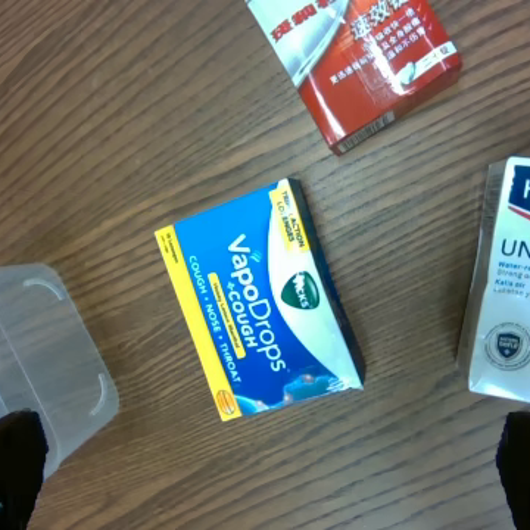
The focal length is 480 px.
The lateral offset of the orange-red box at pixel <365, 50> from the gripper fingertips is 46 millimeters right.
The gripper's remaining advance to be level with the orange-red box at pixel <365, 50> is 170 millimeters.
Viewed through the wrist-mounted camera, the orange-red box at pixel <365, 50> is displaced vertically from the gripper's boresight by 69 millimeters up.
